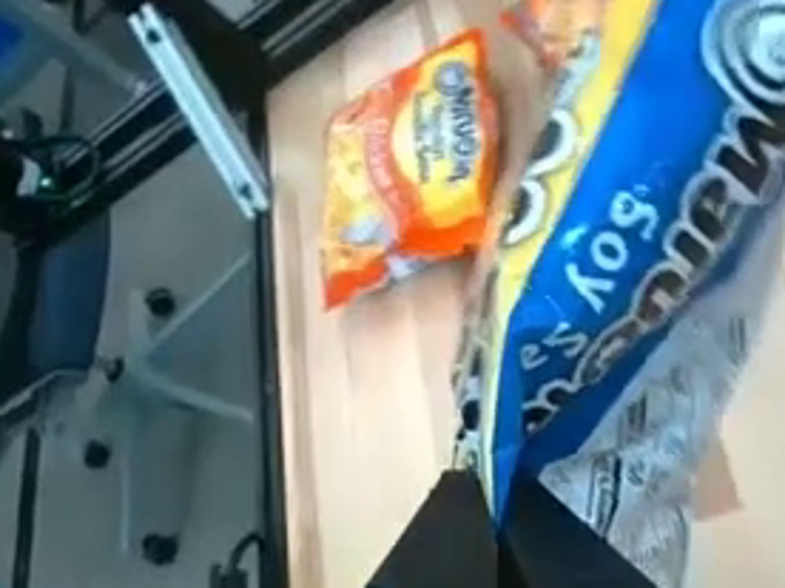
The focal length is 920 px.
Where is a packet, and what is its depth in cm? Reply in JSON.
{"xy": [629, 257], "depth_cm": 10.2}
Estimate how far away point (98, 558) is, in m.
2.020
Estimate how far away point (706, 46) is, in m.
0.101
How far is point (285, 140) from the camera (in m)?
0.632
